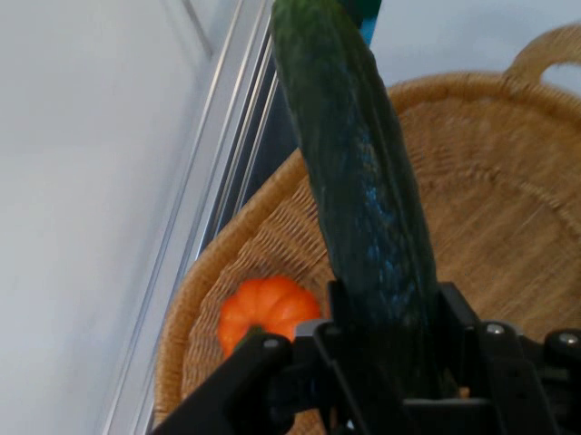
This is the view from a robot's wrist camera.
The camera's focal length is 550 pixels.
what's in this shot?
A black gripper holds a long dark green cucumber over a woven basket with a small orange pumpkin-like item in it, next to a metal-edged white surface.

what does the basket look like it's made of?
It looks like woven wicker or a similar natural fiber.

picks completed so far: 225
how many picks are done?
225 picks

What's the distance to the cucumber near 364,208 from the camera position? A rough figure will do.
6 inches

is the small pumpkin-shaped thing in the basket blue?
No, it's orange.

